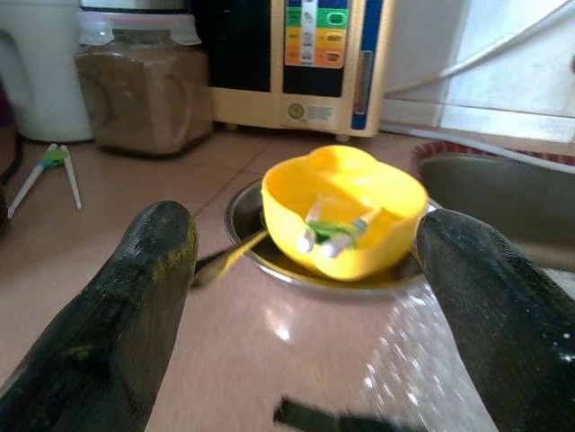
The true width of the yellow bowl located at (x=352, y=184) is 10.6 centimetres.
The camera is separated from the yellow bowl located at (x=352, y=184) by 29.5 centimetres.
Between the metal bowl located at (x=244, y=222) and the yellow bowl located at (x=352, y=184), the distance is 9.4 centimetres.
